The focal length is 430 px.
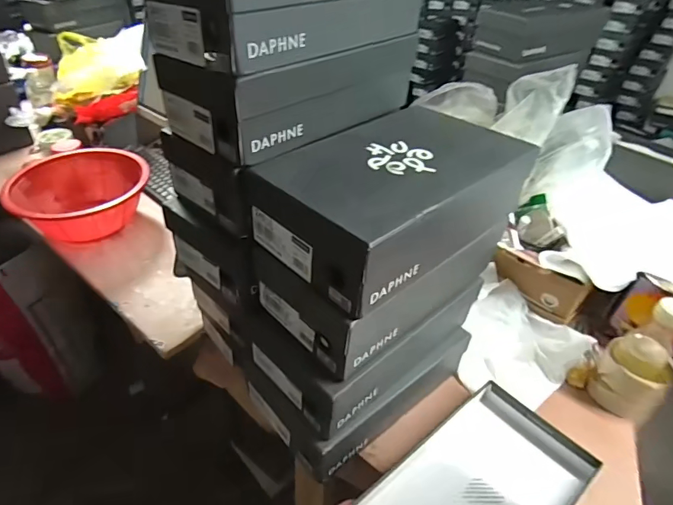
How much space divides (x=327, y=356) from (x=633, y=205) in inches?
28.29

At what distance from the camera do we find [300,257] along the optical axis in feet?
1.454

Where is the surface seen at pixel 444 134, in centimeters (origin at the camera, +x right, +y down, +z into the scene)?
(12.7, -14.2, 53.1)

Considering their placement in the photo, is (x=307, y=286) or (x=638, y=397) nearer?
(x=307, y=286)

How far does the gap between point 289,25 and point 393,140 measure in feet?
0.590

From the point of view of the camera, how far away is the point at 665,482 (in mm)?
448

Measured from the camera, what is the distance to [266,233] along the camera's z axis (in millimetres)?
476

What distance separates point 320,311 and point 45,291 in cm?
110.3

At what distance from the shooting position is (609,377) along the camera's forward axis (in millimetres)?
675

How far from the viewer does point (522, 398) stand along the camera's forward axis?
70.4cm

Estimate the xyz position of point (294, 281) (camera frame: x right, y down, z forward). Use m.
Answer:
(-0.047, 0.032, 0.470)

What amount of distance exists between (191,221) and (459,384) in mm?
480

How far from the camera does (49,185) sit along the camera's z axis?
0.971 m

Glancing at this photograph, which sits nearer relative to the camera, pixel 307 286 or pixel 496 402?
pixel 307 286

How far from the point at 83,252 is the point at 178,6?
64.5 cm

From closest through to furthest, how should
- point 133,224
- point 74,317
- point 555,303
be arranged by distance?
point 555,303 < point 133,224 < point 74,317

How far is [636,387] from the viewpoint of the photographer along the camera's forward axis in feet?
2.091

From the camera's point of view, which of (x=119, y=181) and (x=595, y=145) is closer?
(x=595, y=145)

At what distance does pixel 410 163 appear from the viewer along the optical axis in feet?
1.570

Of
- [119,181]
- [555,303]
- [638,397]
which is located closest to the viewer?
[638,397]

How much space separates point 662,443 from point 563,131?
2.088ft

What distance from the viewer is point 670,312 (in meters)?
0.603

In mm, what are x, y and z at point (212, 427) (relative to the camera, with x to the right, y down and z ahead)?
(-371, 520, 1245)
